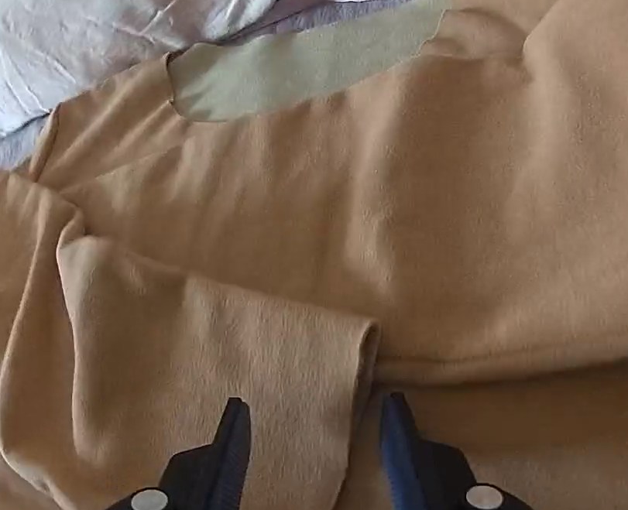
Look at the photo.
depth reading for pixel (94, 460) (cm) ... 13.9
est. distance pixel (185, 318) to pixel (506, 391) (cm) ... 10.1
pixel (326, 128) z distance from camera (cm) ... 19.4
